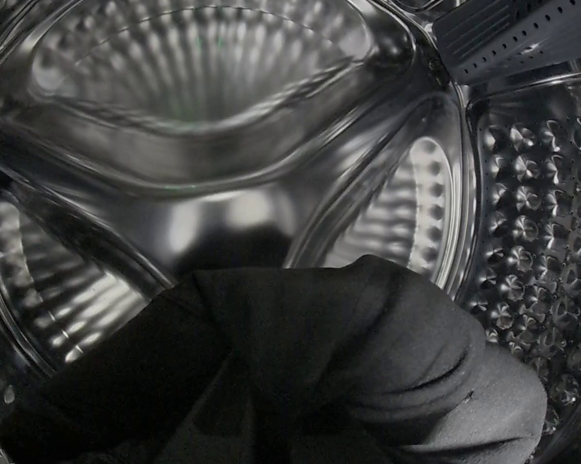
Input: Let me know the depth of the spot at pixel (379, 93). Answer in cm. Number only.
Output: 19.2
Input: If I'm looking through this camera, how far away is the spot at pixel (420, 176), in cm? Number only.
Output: 23.4
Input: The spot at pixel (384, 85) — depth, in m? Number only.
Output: 0.192
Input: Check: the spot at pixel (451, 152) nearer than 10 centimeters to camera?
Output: No
